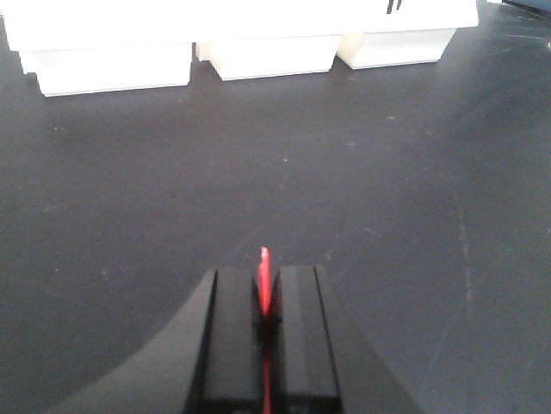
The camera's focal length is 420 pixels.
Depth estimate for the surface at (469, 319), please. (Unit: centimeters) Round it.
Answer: 25 cm
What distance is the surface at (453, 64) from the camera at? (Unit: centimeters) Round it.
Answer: 54 cm
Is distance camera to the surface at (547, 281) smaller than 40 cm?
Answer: Yes
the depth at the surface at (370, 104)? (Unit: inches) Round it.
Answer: 17 in
